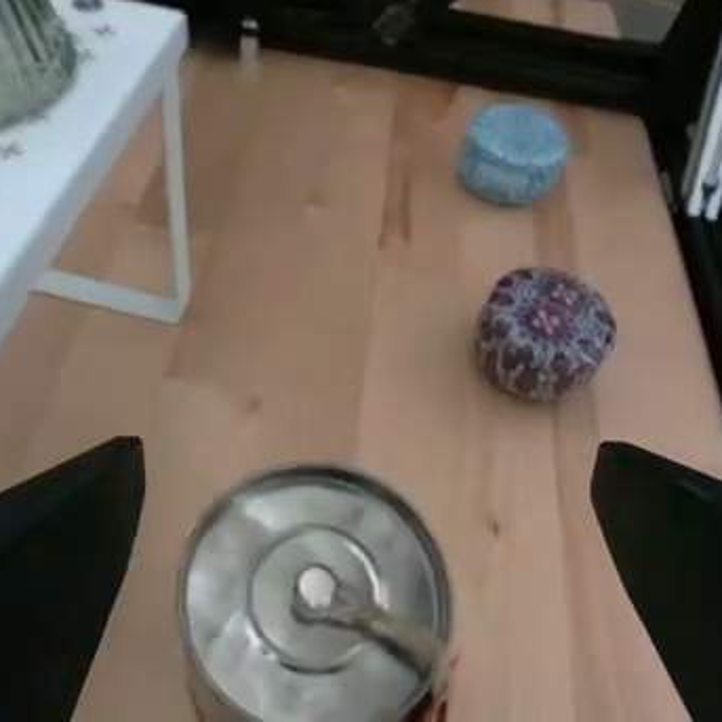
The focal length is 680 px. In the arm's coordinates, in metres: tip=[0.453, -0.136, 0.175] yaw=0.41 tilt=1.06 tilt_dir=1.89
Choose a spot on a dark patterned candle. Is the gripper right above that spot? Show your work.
Dark patterned candle: pixel (546, 321)
Spot straight below the gripper: (293, 643)
Error right in the image ≈ 0.123 m
Error up in the image ≈ 0.161 m
Image right, in the arm's axes = (cos(yaw), sin(yaw)) = (cos(0.41), sin(0.41)) = (0.917, 0.399)
Image up, in the arm's axes = (-sin(yaw), cos(yaw)) = (-0.399, 0.917)
Move = error right * image right + error up * image up = 0.123 * (0.917, 0.399) + 0.161 * (-0.399, 0.917) = (0.049, 0.197) m
Target = tip + move = (0.453, -0.136) + (0.049, 0.197) = (0.502, 0.061) m
Length of the move = sqrt(0.049^2 + 0.197^2) = 0.203 m
Lined up (within 0.02 m)? 0.203 >= 0.02, so no
